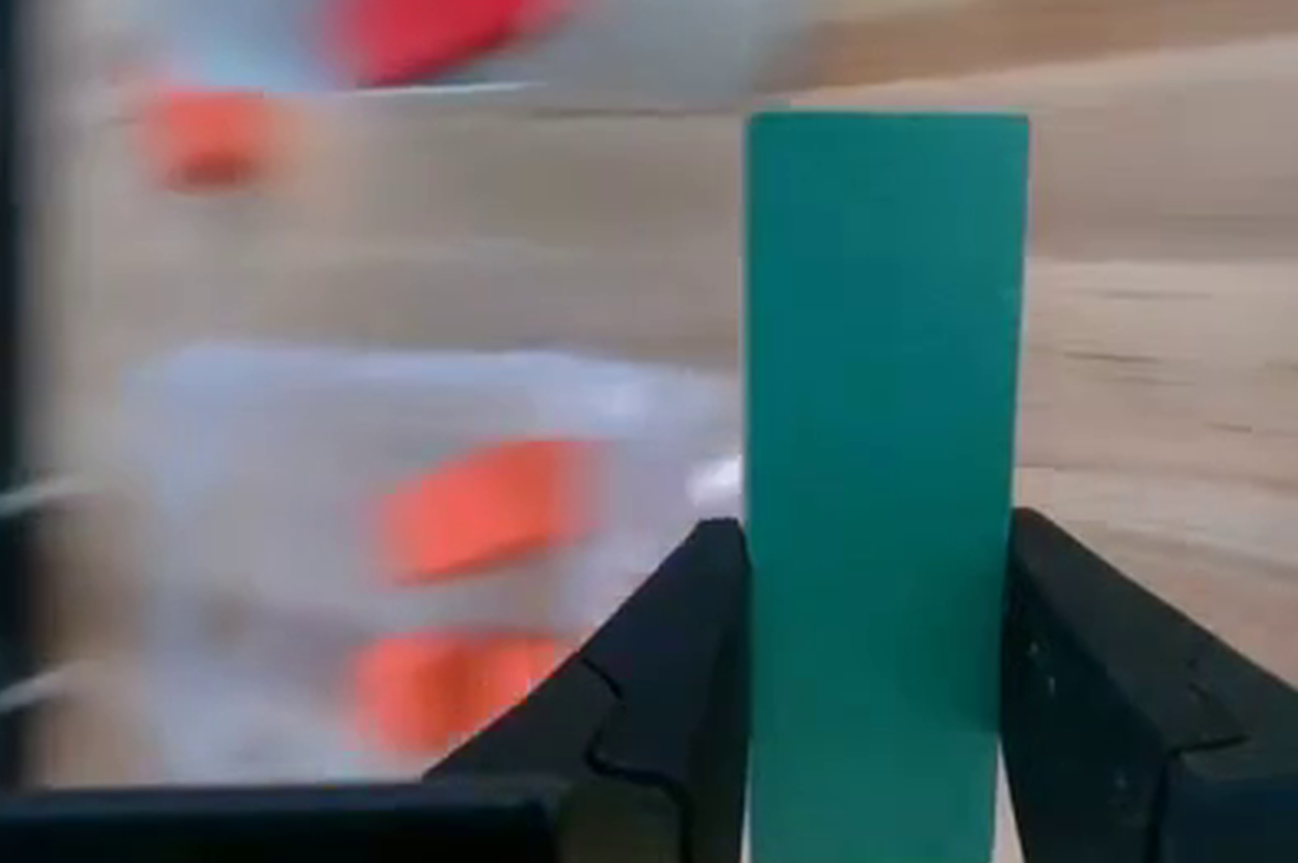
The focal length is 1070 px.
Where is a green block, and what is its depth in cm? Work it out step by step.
Location: (887, 195)
Opposite edges: (749, 493), (1009, 496)
Span in pixels = √((1009 - 749)² + (496 - 493)²) = 260 px
True span ≈ 2.3 cm
Distance = focal length · true span / span in pixels = 1070 · 2.3 / 260 = 9.5 cm
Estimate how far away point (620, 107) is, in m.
0.320
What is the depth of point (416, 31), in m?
0.310
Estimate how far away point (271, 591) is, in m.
0.437
